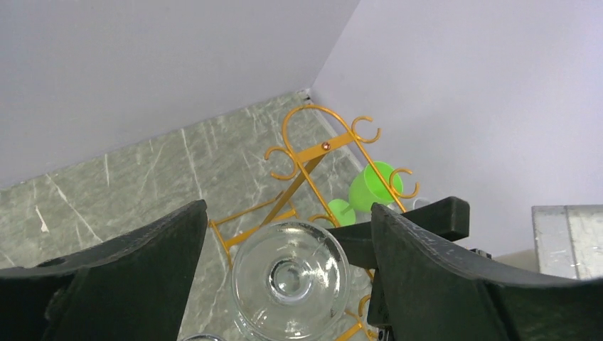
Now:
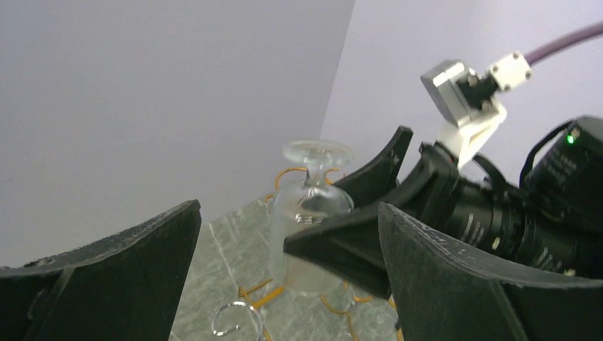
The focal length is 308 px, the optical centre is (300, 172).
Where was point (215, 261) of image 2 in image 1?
[184, 178]
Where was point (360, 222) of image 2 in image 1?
moved
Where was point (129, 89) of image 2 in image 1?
out of view
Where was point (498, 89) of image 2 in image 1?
moved
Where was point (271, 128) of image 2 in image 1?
[281, 20]
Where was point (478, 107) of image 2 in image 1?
moved
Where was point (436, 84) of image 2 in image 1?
moved
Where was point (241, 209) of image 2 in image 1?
[223, 117]
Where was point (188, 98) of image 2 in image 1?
out of view
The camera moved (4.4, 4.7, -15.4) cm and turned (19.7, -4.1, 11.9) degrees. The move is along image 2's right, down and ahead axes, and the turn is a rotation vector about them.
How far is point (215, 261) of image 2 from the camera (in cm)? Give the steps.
Match in image 1: (184, 178)
Lens distortion: small
Corrected for the turn = (184, 178) rotated by (-19.7, 4.1, -11.9) degrees = (216, 311)
Disparity in y = 311 - 261 = 50 px
Pixels from centre = 311 - 172 = 139 px
Depth = (focal length · move down - pixels from centre · move ahead) / disparity = (308 · 4.7 - 139 · (-15.4)) / 50 = (1447.6 - (-2140.6)) / 50 = 3588.2 / 50 = 71.8 cm
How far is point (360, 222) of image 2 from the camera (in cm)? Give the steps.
Match in image 1: it moved, so can't triangulate
Depth ≈ 20.3 cm
